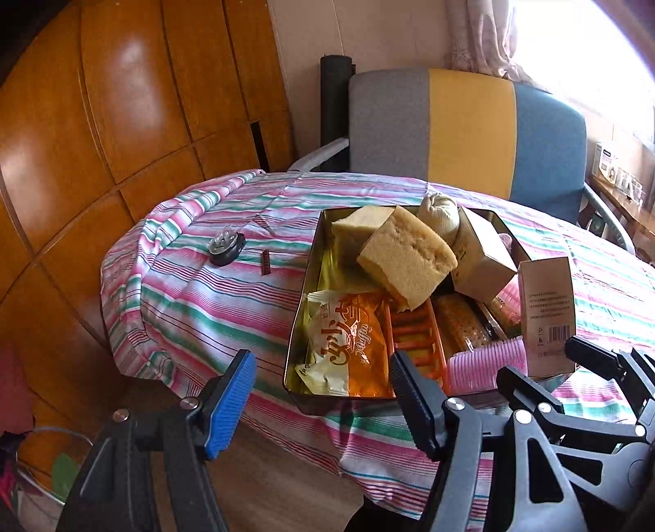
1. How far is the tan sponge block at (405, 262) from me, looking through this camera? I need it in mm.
182 millimetres
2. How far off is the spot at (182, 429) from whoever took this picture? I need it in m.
0.060 metres
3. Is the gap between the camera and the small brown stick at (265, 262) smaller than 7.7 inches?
nope
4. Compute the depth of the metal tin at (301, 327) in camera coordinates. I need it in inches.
8.5 inches
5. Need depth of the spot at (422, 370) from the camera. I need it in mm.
201 millimetres
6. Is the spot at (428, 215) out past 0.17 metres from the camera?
yep
